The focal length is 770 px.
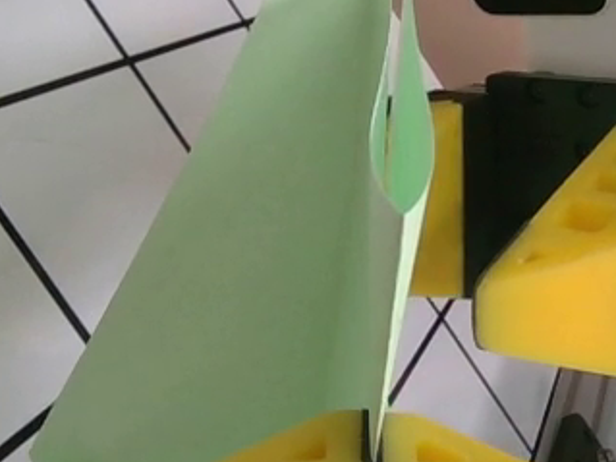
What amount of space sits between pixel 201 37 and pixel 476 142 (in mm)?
216

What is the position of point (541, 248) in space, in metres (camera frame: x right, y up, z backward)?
(0.047, -0.003, -0.152)

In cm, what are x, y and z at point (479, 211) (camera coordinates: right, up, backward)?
(5.0, 0.6, -21.8)

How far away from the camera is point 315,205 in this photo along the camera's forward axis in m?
0.147

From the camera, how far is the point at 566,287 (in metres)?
0.147

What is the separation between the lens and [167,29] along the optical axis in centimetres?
37.1

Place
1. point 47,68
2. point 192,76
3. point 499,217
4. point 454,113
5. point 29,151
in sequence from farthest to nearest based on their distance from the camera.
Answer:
point 192,76
point 47,68
point 29,151
point 499,217
point 454,113

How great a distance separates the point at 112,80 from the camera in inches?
12.99

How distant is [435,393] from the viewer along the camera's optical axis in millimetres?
406

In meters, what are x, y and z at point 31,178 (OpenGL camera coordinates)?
(-0.099, 0.019, -0.281)

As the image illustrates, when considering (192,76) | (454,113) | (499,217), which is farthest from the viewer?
(192,76)

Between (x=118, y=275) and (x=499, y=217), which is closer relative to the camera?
(x=499, y=217)

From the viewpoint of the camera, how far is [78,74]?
0.317 meters

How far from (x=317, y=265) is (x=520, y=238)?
4.5 cm

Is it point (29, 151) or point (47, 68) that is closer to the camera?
point (29, 151)

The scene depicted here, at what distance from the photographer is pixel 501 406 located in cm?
44.8

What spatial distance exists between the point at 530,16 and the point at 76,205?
0.176 metres

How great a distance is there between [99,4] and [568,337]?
0.887 feet

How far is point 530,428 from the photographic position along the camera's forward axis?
461 millimetres

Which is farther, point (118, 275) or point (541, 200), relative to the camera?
point (118, 275)

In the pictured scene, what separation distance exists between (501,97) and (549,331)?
8.7 centimetres

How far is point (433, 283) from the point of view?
0.698 ft

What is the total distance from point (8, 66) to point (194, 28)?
117 mm
